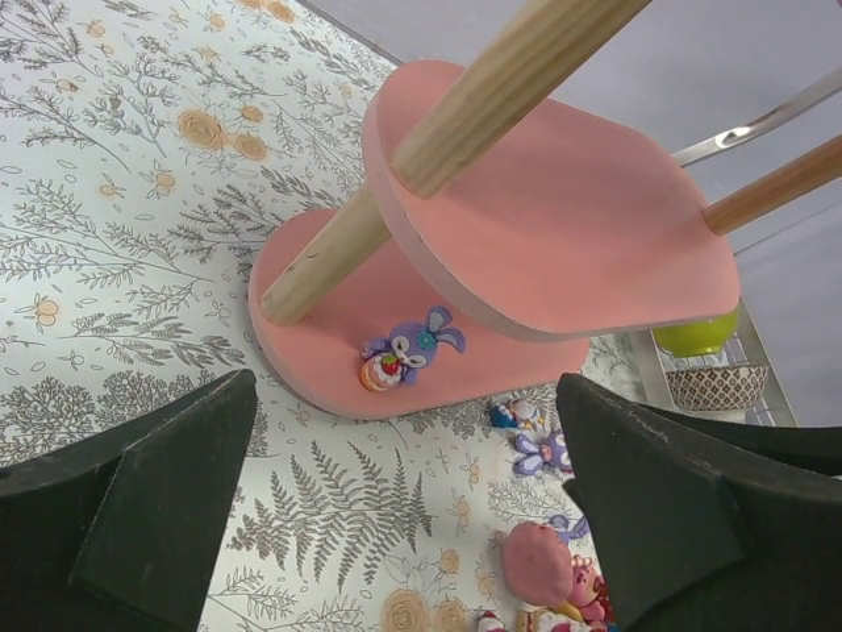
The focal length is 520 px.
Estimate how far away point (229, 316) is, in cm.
37.3
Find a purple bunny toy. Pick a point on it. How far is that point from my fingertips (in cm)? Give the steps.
Where the fingertips would meet: at (405, 383), depth ≈ 14.9 cm
Purple bunny toy: at (392, 358), depth ≈ 36.7 cm
Forward = object depth - fingertip depth = 36.7 - 14.9 = 21.8 cm
Right of the fingertips ≈ -1.1 cm
Down from the fingertips ≈ 0.9 cm
Distance = √(forward² + right² + down²) = √(21.8² + (-1.1)² + 0.9²) = 21.8 cm
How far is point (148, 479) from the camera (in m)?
0.089
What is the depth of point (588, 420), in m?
0.125
